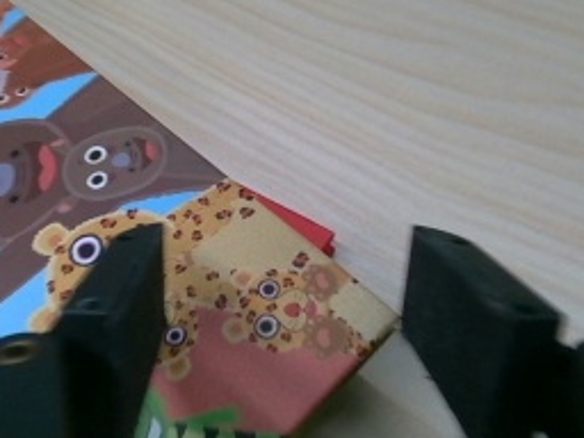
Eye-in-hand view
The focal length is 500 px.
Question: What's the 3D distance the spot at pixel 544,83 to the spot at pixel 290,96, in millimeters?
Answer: 88mm

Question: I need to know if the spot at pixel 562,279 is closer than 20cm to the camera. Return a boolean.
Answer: true

